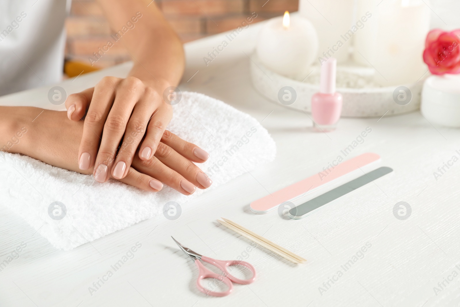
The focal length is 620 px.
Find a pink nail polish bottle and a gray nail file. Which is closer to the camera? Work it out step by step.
Pink nail polish bottle: at (326, 99), depth ~ 77.3 cm
Gray nail file: at (337, 193), depth ~ 67.0 cm
Compare the depths: 67.0 < 77.3
Closer to the camera: gray nail file
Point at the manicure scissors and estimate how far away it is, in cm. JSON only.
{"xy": [216, 276], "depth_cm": 57.2}
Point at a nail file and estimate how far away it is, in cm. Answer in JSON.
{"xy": [317, 182], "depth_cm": 68.8}
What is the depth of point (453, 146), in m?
0.751
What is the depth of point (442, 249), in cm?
59.5
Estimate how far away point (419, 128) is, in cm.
79.7
